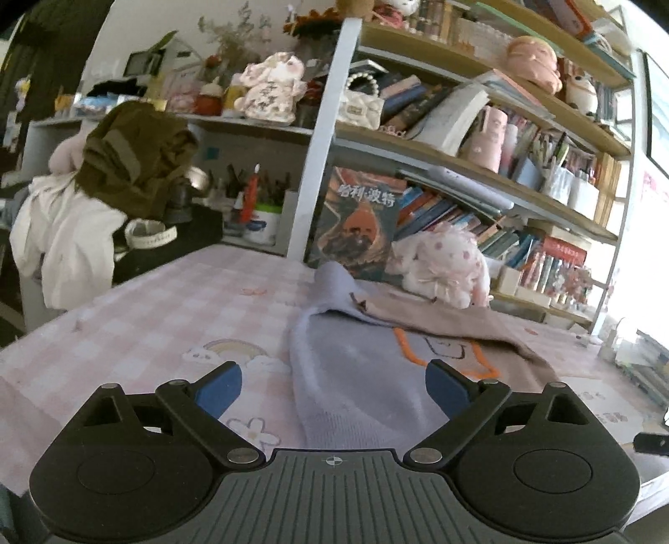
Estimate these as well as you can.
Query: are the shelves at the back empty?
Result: no, they're packed with all sorts of stuff.
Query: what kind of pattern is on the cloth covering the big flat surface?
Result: it has a pale pink and white checked pattern.
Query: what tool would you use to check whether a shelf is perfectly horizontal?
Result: a spirit level
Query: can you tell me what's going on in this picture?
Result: a black two-jawed gripper is in front of a surface with some folded or laid-out clothing on it, with shelves full of books, toys and odds and ends behind.
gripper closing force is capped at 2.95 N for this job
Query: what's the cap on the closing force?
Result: 2.95 n
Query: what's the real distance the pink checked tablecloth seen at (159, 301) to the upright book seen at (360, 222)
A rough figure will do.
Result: The distance separating the pink checked tablecloth seen at (159, 301) and the upright book seen at (360, 222) is roughly 0.44 m.
